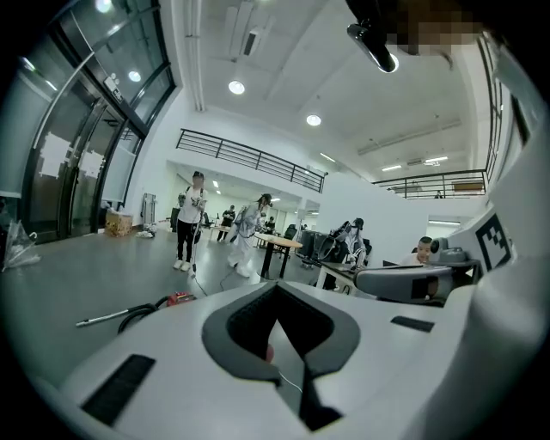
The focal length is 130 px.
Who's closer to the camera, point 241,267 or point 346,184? point 241,267
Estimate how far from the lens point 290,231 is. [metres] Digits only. 4.43
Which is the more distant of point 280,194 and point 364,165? point 364,165
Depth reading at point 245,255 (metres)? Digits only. 2.33
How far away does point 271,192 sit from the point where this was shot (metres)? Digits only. 5.33
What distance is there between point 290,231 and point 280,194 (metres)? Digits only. 1.80
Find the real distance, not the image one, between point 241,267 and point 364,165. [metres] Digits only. 8.44
